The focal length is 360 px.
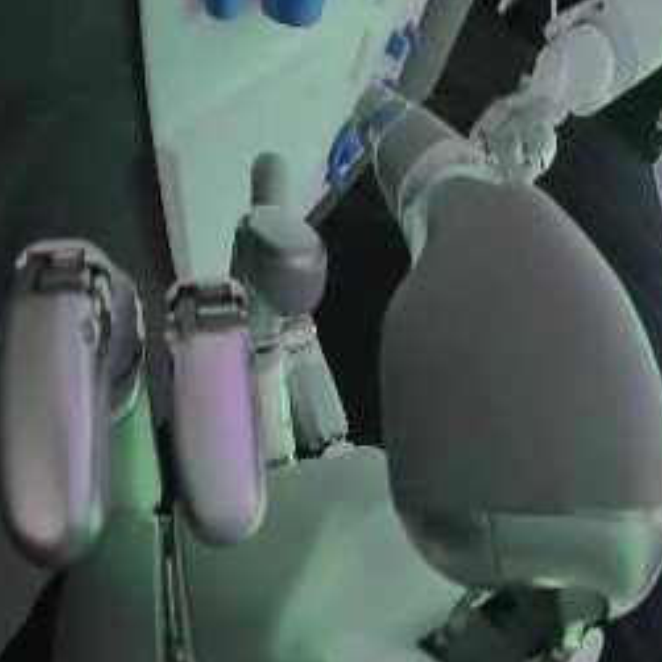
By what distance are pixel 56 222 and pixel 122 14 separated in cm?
7.5

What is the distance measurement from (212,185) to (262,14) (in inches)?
3.67

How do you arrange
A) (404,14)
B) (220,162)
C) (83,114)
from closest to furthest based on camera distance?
(83,114)
(220,162)
(404,14)

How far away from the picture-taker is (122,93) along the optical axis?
0.391 ft

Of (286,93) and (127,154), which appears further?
(286,93)

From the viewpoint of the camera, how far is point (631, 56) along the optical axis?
0.27m

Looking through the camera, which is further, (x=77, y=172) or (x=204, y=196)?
(x=204, y=196)

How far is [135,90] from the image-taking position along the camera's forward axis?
0.407 feet

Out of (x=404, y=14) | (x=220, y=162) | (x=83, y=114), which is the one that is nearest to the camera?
(x=83, y=114)

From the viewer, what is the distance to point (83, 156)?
120 mm

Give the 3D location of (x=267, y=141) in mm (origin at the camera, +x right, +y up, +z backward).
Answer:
(-48, 110, -242)

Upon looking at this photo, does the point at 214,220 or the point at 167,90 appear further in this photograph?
the point at 214,220

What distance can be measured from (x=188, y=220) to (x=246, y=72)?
83 millimetres

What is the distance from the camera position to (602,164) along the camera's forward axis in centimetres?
200.2

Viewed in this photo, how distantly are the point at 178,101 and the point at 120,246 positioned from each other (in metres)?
0.07

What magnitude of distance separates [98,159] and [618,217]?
106.21 inches

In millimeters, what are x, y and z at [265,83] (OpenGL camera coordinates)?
(-43, 121, -194)

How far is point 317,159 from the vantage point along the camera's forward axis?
0.36 metres

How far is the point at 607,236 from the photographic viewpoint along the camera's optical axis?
171.9 cm

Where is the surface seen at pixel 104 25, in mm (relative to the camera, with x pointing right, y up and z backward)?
(-85, 83, -93)

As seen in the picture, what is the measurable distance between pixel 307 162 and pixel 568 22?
0.36 meters

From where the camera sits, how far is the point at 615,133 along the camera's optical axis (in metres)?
2.30

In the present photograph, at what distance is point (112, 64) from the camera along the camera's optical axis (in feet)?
0.35
